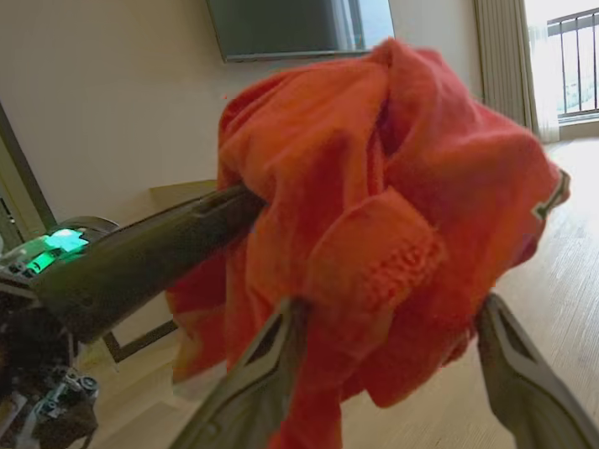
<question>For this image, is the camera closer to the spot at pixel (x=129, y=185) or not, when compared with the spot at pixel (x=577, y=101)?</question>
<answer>Yes.</answer>
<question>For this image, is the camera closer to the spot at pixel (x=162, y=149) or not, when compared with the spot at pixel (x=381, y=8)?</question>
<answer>Yes.</answer>
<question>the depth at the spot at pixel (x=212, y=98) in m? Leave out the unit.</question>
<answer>1.62</answer>
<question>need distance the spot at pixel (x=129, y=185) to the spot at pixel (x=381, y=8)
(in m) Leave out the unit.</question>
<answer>1.54</answer>
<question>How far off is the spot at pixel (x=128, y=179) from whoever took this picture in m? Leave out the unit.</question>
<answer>1.45</answer>
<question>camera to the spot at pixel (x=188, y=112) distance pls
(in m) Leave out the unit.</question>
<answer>1.57</answer>
